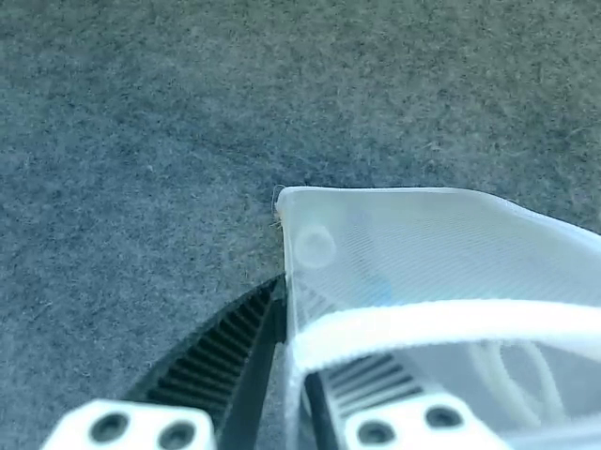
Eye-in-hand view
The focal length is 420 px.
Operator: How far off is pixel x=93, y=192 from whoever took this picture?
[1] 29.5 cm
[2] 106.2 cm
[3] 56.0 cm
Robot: 1
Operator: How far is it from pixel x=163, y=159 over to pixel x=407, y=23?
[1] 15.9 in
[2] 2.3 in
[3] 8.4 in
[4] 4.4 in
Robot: 3
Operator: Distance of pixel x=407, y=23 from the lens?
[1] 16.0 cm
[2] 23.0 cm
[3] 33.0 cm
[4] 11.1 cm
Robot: 3
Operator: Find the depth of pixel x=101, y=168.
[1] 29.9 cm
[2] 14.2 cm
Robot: 1
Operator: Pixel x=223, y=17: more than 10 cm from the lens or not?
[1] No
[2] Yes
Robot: 2
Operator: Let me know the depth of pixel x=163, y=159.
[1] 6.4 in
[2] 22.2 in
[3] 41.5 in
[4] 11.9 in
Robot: 4
